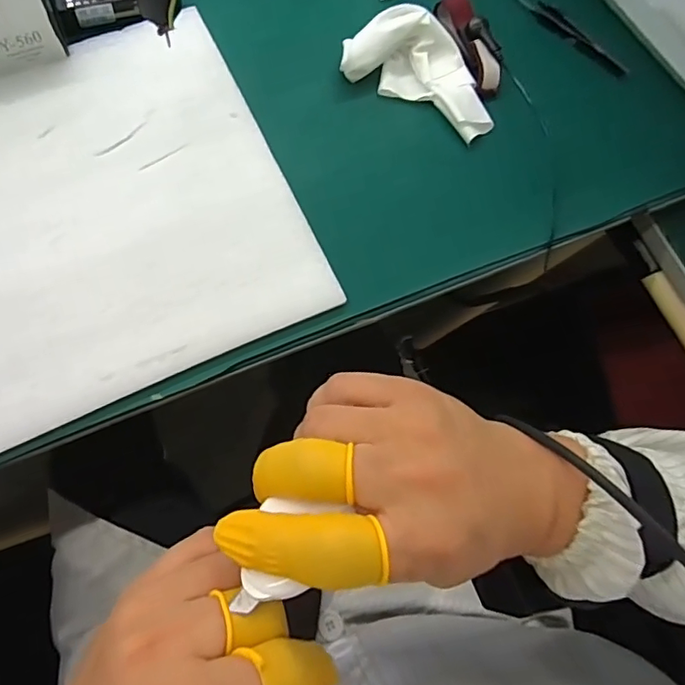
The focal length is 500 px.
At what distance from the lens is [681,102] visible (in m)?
0.42

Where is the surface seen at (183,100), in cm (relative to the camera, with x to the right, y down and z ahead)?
(-11.6, -17.6, 33.2)

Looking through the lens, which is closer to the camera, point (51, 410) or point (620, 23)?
point (51, 410)

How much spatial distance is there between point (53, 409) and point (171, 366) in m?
0.07

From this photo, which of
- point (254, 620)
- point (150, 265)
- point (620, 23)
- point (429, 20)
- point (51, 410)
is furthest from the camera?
point (620, 23)

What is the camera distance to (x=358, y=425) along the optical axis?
8.41 inches

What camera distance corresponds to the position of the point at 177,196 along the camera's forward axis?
32.1cm

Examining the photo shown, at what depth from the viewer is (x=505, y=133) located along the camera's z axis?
37.8cm

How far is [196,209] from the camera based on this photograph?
0.32m

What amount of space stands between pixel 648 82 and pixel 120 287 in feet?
1.45

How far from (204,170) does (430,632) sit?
0.34 metres

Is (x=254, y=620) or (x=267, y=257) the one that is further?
(x=267, y=257)

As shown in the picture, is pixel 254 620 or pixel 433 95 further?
pixel 433 95

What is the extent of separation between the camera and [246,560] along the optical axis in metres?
0.19

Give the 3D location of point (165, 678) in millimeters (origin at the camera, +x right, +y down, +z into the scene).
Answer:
(-59, 108, 172)

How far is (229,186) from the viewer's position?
0.33m

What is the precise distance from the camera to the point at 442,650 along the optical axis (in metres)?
0.34

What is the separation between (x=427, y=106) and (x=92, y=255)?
268 mm

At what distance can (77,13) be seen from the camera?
32.2cm

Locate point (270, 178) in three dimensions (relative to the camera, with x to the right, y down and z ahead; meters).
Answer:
(-0.051, -0.115, 0.334)

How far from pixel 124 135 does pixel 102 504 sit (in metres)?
0.64

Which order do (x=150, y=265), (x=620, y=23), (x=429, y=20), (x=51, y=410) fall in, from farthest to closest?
(x=620, y=23)
(x=429, y=20)
(x=150, y=265)
(x=51, y=410)

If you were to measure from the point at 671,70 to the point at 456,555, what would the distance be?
43.0 centimetres
